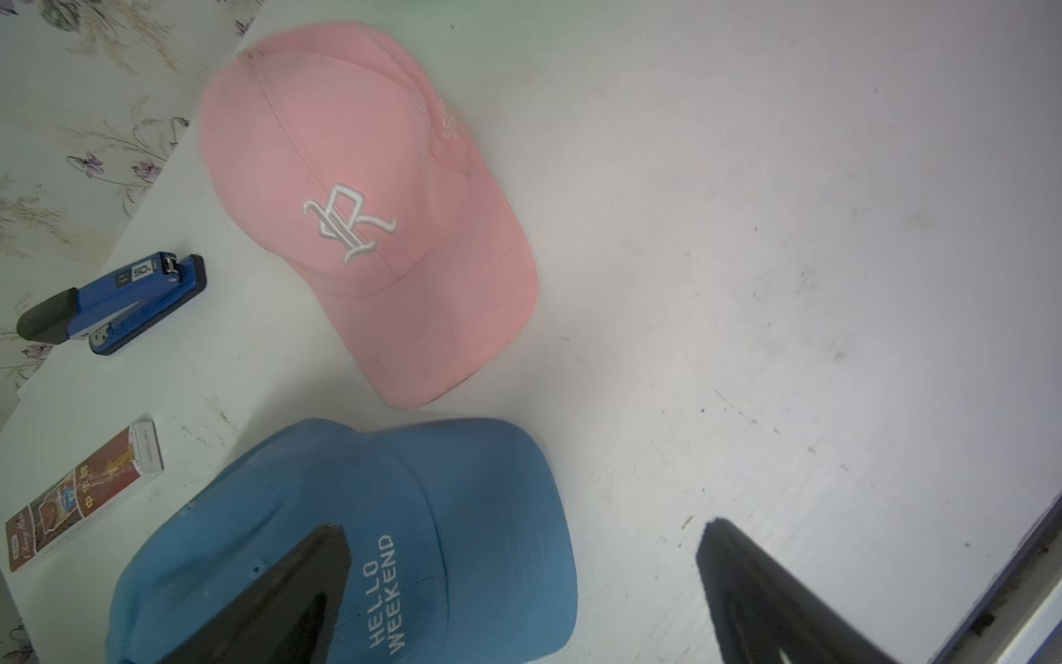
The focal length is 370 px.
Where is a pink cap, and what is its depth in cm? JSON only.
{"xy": [348, 171], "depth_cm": 21.2}
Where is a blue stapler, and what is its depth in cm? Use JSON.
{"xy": [105, 312], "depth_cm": 33.9}
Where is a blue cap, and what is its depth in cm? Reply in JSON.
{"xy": [440, 496], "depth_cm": 22.1}
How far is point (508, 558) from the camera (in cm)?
21.0
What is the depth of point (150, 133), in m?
0.409
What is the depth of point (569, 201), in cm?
26.7
